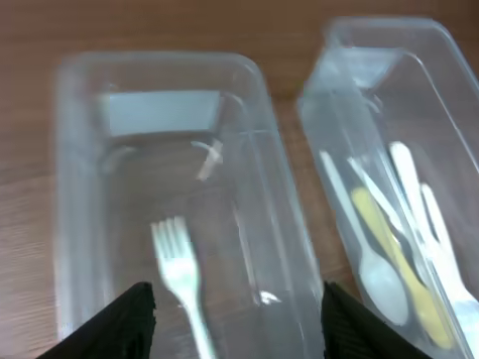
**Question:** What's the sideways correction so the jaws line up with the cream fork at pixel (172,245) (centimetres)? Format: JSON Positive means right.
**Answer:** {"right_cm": -5.4}

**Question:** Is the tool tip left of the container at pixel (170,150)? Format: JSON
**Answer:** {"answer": false}

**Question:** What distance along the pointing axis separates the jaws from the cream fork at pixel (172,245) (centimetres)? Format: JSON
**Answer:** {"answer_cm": 14.8}

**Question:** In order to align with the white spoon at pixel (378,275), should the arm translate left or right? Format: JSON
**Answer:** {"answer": "right"}

